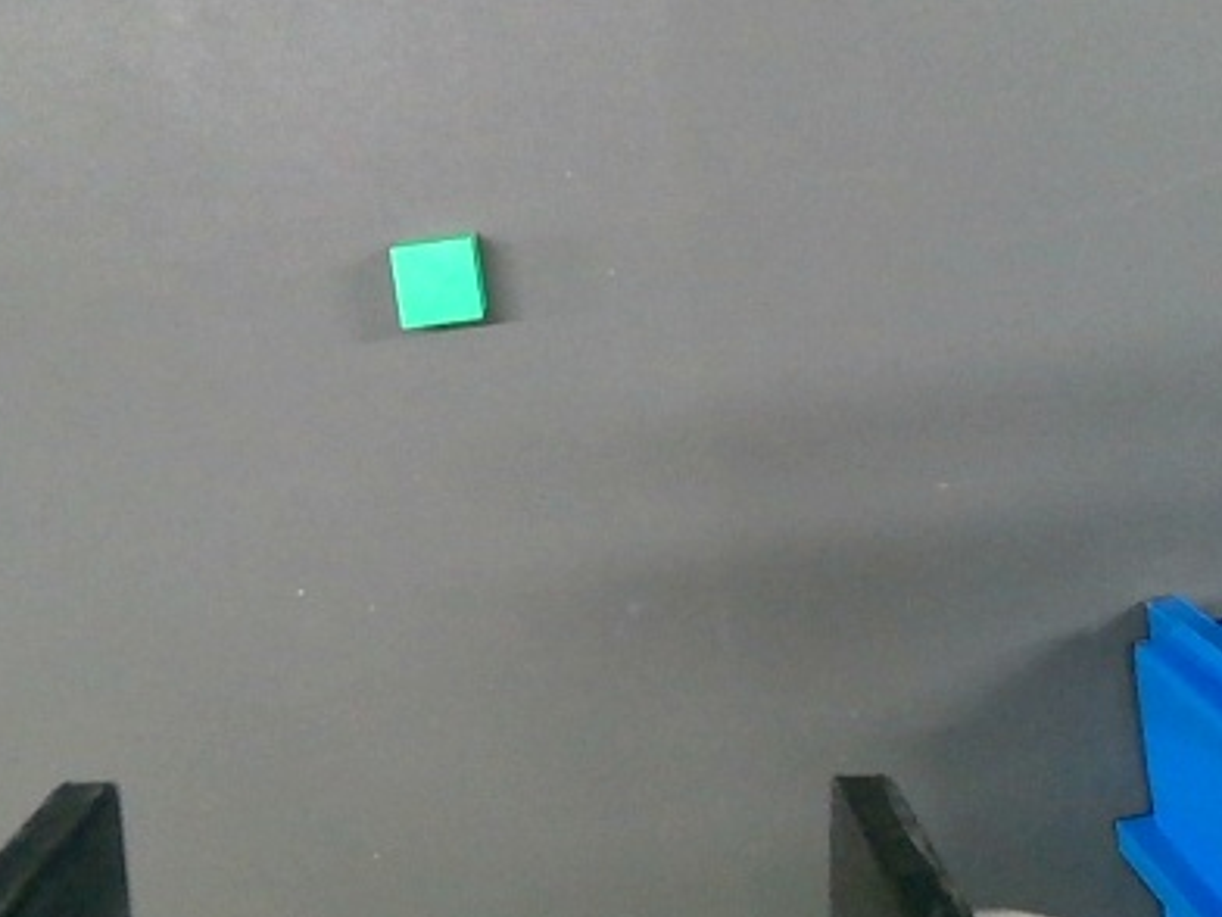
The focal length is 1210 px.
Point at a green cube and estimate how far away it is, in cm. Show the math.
Pixel: (441, 282)
Edges: (396, 288), (480, 278)
Size in the image = √((480 - 396)² + (288 - 278)²) = 85 px
Physical size ≈ 3.6 cm
Depth = focal length · physical size / size in the image = 1210 · 3.6 / 85 = 51.2 cm
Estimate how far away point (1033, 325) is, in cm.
55.1
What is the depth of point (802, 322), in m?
0.550
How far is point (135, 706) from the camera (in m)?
0.589
